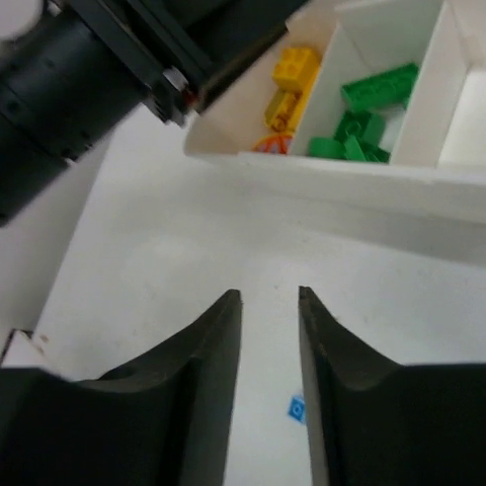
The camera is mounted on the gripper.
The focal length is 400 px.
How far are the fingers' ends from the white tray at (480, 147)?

8.4 inches

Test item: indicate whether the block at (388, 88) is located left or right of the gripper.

right

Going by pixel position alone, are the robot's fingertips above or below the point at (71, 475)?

above

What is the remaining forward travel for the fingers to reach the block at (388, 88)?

8.2 inches

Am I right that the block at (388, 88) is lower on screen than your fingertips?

no

